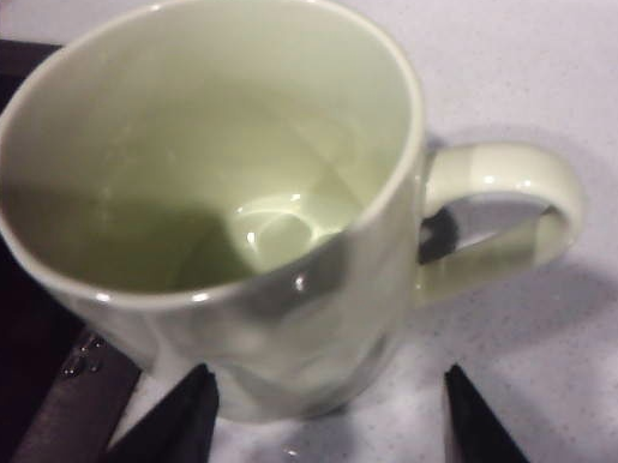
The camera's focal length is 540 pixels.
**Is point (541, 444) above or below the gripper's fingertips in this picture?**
Below.

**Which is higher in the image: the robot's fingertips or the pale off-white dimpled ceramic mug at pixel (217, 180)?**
The pale off-white dimpled ceramic mug at pixel (217, 180).

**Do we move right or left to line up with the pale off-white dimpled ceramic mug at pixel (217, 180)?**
Left.

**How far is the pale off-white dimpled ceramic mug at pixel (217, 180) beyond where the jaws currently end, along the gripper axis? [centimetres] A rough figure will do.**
9 centimetres.

